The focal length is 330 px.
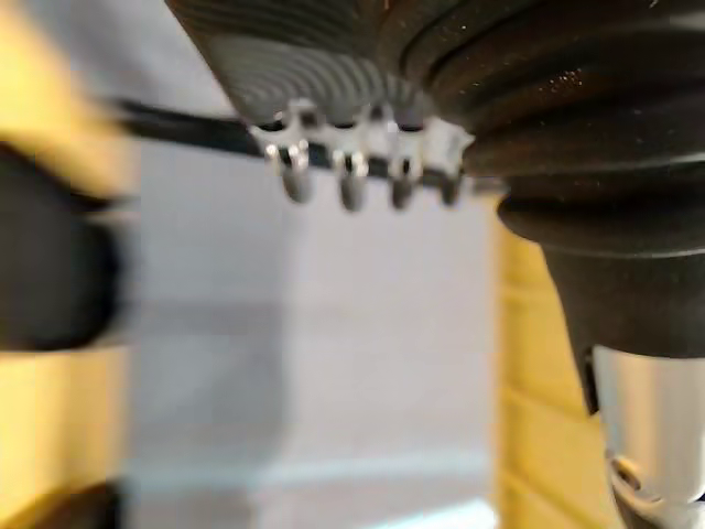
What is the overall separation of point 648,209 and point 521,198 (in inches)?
0.99

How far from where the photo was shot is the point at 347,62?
0.074m

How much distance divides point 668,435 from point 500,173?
116 millimetres

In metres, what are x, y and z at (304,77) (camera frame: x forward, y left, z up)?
(0.097, 0.017, 0.057)

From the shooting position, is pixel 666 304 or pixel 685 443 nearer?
pixel 666 304

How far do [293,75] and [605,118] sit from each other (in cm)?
8.0

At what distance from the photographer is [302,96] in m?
0.108

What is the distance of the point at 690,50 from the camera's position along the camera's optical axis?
67 millimetres

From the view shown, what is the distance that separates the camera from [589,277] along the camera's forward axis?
9.2 cm

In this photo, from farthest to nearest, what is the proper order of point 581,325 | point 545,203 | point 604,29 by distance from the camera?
point 581,325, point 545,203, point 604,29

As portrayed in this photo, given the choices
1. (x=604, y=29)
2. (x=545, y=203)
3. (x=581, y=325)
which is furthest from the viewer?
(x=581, y=325)

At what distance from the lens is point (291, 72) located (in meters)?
0.096

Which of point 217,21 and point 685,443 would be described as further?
point 685,443

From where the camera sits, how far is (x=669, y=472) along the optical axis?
12.7 centimetres

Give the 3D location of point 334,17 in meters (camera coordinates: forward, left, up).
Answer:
(0.062, 0.005, 0.048)

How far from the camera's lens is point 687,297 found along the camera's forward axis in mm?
77

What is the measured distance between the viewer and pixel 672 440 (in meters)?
0.120

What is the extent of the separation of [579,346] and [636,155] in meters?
0.087

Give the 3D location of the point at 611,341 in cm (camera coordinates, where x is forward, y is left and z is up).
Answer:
(9.9, -7.4, -1.9)

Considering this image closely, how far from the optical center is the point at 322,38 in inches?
2.67

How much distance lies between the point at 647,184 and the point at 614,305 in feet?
0.135

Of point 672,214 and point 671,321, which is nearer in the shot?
point 672,214

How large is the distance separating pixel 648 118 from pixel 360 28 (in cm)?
5.3
